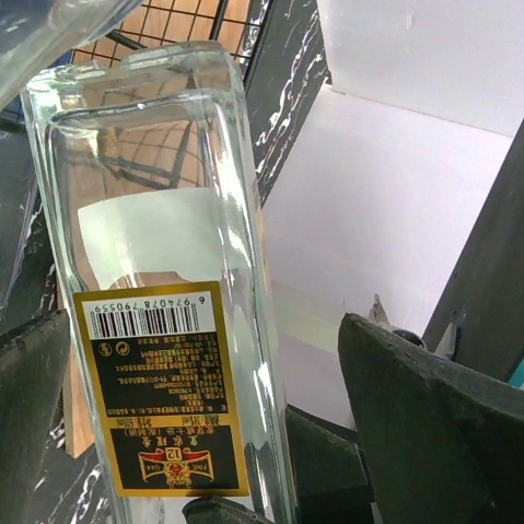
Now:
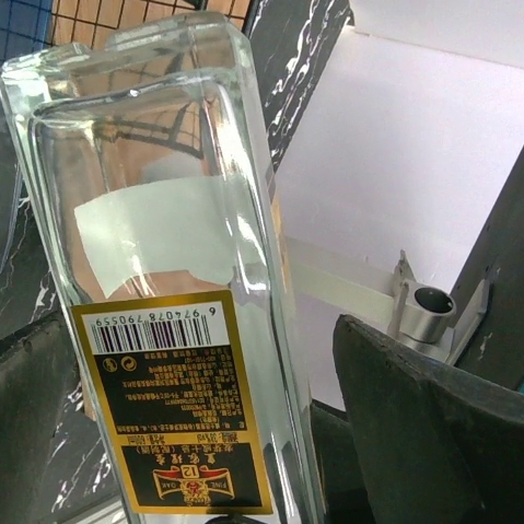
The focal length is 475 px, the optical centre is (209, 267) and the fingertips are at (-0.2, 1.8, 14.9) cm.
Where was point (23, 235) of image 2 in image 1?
[19, 272]
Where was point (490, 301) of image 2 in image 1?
[457, 343]
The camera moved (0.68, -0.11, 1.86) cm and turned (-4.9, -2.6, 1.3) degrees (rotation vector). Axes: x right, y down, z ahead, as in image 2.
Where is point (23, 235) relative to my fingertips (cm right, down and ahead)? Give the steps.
In image 1: (19, 272)
Lens distortion: small
Corrected for the turn = (19, 272) rotated by (4.9, 2.6, -1.3) degrees = (43, 236)
Disparity in x = 43 - 23 = 20 px
Pixels from centre = 43 - 209 = -166 px
Depth = (focal length * move right - pixels from centre * move ahead) / disparity = (475 * 0.68 - (-166) * 1.86) / 20 = (323 - (-308.76)) / 20 = 631.76 / 20 = 31.6 cm
Right of the camera = (x - centre x) * depth / focal length = (23 - 209) * 31.6 / 475 = -12.4 cm
Down from the camera = (y - centre y) * depth / focal length = (235 - 267) * 31.6 / 475 = -2.1 cm
From the fingertips = (right, down, depth) - fingertips = (-12.4, -2.1, 31.6) - (-0.2, 1.8, 14.9) = (-12.2, -3.9, 16.7) cm
Would closing now pinch that exact spot? no
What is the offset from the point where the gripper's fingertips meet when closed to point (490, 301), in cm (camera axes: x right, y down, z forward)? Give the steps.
In image 1: (457, 343)
Lens distortion: small
Corrected for the turn = (457, 343) rotated by (4.9, 2.6, -1.3) degrees = (484, 297)
Disparity in x = 484 - 490 = -6 px, too small to triangulate
Depth by eye ≈ 31.7 cm
Right of the camera ≈ 19.0 cm
Down from the camera ≈ 2.3 cm
From the fingertips = (right, down, depth) - fingertips = (19.0, 2.3, 31.7) - (-0.2, 1.8, 14.9) = (19.2, 0.5, 16.8) cm
Would closing now pinch that exact spot? no
